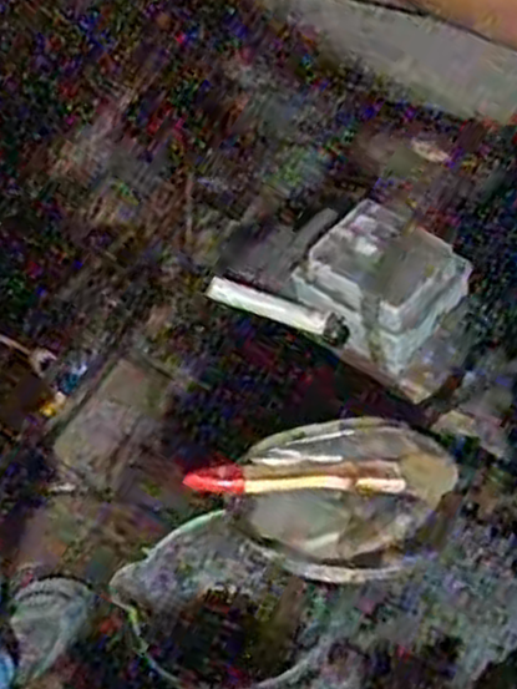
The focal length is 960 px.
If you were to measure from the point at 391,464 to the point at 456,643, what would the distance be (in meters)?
0.119

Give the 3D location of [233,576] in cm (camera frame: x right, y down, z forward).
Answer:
(-1.5, 15.2, 65.6)

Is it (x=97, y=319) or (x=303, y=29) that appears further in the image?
(x=97, y=319)

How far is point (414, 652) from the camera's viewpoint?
63.7cm

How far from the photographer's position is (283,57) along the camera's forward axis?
17.33 inches

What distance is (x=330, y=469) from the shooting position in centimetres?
65.1

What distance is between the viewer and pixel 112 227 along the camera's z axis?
0.556 metres

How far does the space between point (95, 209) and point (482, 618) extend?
0.352 metres

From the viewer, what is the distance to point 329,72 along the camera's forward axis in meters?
0.459

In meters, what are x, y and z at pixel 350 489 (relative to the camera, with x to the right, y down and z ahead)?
(0.062, 0.094, 0.642)

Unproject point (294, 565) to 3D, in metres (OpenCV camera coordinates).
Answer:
(0.023, 0.135, 0.608)

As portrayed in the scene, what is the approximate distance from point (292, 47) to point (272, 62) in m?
0.015

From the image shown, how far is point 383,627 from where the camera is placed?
640 millimetres

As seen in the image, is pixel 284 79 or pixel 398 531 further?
pixel 398 531

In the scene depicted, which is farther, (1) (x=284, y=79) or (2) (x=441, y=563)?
(2) (x=441, y=563)

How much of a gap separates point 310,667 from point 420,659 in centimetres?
7.1

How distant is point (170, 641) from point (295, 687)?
87mm

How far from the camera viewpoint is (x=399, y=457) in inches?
25.59

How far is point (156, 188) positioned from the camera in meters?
0.531

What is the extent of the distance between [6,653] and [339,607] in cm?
21.0

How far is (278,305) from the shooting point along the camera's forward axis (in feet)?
2.750
